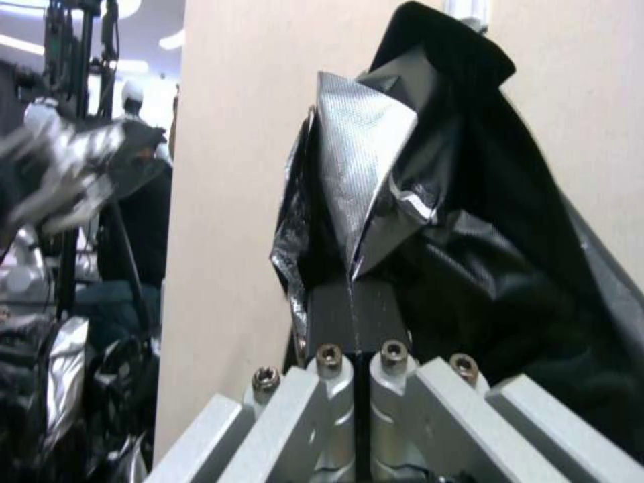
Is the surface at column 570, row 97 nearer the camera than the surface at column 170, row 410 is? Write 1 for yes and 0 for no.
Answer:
1
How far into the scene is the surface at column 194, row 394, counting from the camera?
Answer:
61.4 cm
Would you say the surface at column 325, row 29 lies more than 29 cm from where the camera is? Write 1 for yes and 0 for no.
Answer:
1
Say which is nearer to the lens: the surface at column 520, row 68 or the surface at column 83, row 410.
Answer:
the surface at column 520, row 68
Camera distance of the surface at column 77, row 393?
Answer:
69.0 cm
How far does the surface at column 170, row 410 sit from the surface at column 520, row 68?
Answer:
72.1 cm
